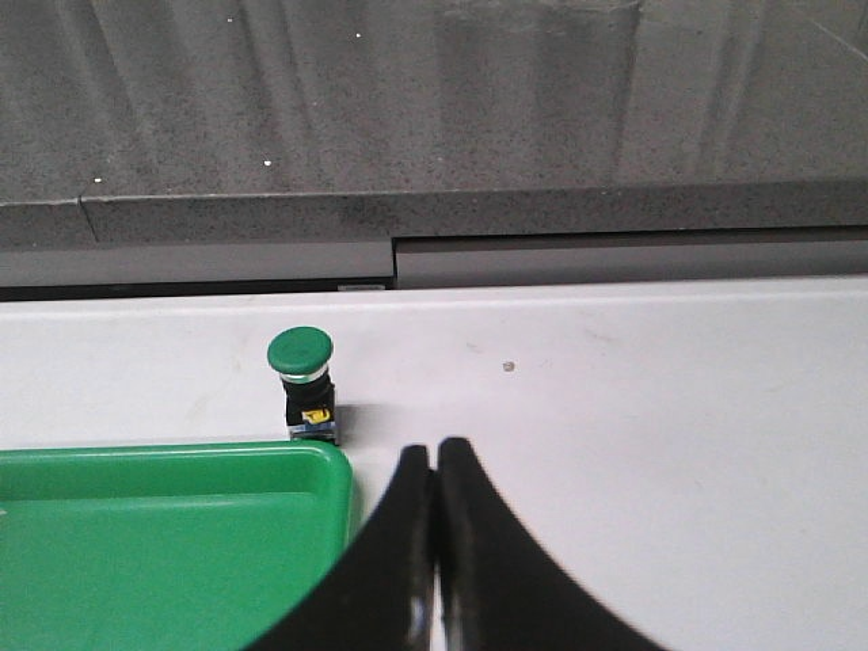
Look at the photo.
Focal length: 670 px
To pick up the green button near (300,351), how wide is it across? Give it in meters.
That'd be about 0.037 meters.
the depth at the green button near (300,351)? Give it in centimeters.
39.2 centimeters or so.
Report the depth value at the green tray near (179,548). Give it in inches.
Approximately 15.1 inches.
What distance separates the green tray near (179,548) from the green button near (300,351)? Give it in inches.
roughly 5.1 inches
